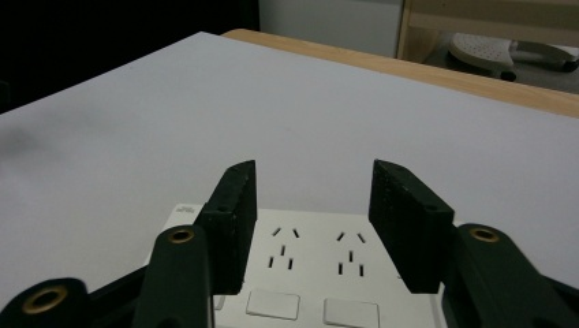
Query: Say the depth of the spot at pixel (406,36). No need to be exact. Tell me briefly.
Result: That's 1338 millimetres.
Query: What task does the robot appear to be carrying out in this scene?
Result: The gripper appears to be positioned to interact with a white panel of power sockets and switches.
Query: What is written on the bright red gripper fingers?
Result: The gripper fingers are black, not red.
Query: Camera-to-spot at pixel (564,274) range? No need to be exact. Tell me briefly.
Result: 190 millimetres.
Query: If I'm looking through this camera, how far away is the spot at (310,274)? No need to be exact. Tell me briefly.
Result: About 180 millimetres.
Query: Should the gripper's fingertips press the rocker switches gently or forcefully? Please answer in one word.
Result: Gently
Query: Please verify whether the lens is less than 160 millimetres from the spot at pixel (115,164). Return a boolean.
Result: false
